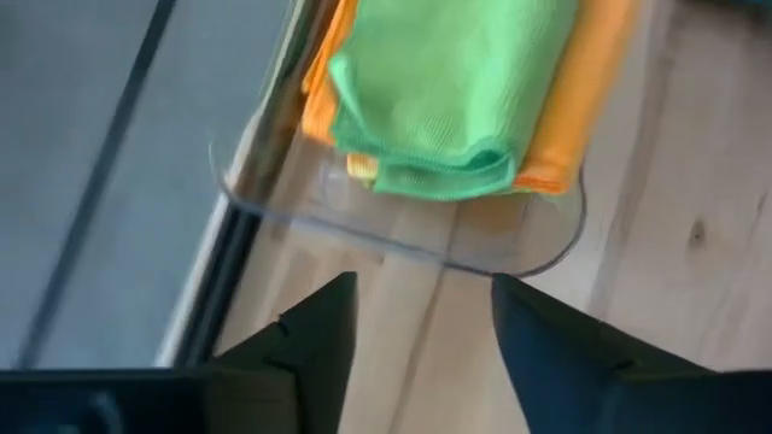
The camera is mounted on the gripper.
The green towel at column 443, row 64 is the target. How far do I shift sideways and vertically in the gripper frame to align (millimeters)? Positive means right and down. (+19, -63)
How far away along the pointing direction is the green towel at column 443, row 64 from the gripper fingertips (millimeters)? 133
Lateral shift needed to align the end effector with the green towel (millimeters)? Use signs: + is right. +19
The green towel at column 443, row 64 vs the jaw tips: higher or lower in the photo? higher
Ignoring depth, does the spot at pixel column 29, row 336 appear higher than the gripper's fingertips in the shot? no
